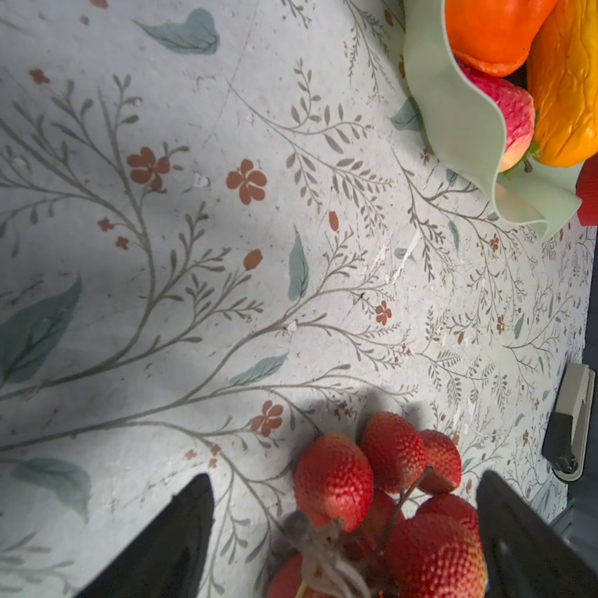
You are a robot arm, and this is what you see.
In a 180-degree rotated copy of this photo, is the gripper to the right of the ridged yellow fruit seen at (574, 59)?
yes

Measuring the gap starting at the ridged yellow fruit seen at (574, 59) and ending at the gripper, which direction would the ruler point, from the camera's view, left or right?
left

